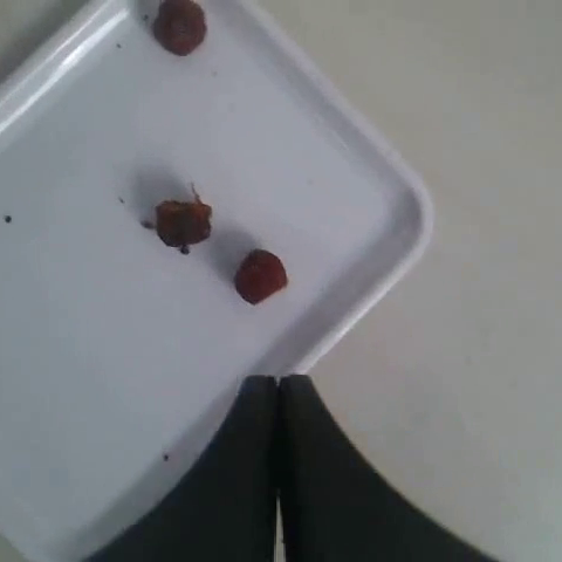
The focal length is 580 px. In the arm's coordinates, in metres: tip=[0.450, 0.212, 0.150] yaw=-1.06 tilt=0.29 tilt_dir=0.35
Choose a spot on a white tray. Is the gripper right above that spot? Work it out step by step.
White tray: pixel (75, 351)
Going straight down, the gripper lands at: (254, 304)
Gap right in the picture ≈ -0.087 m
Gap up in the picture ≈ -0.026 m
Picture right, in the arm's axes = (cos(yaw), sin(yaw)) = (cos(-1.06), sin(-1.06)) = (0.489, -0.872)
Picture up, in the arm's axes = (-sin(yaw), cos(yaw)) = (0.872, 0.489)
Move = gap right · picture right + gap up · picture up = -0.087 · (0.489, -0.872) + (-0.026) · (0.872, 0.489) = (-0.065, 0.063) m
New position = tip + move = (0.450, 0.212) + (-0.065, 0.063) = (0.385, 0.275) m
Length of the move = √((-0.065)² + 0.063²) = 0.091 m
Lined up (within 0.02 m)? 0.091 ≥ 0.02, so no
